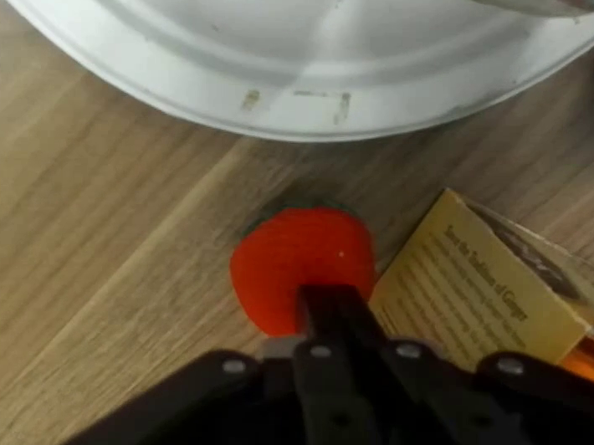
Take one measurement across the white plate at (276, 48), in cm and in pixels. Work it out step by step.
Physical span ≈ 14.5 cm
Edge pixels: (29, 20), (567, 62)
Apparent span = √((567 − 29)² + (62 − 20)²) = 540 px
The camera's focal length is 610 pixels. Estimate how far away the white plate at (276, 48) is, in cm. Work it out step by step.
Depth = focal length × physical span ÷ apparent span = 610 × 14.5 ÷ 540 = 16.4 cm
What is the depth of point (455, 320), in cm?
17.1
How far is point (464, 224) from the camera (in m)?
0.185
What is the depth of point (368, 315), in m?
0.146
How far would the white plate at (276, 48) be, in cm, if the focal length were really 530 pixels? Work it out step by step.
Depth = focal length × physical span ÷ apparent span = 530 × 14.5 ÷ 540 = 14.2 cm
